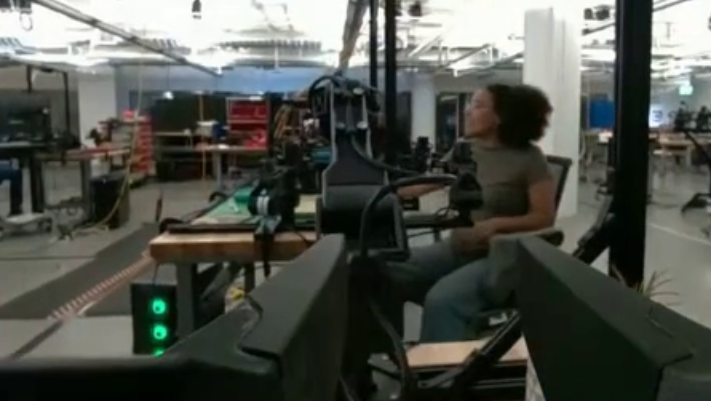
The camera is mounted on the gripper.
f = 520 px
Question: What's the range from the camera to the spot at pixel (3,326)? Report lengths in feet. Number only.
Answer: 10.4

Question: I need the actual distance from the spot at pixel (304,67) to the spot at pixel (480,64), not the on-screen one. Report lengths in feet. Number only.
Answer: 6.1

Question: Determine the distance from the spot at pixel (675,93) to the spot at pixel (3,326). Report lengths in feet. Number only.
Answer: 18.7

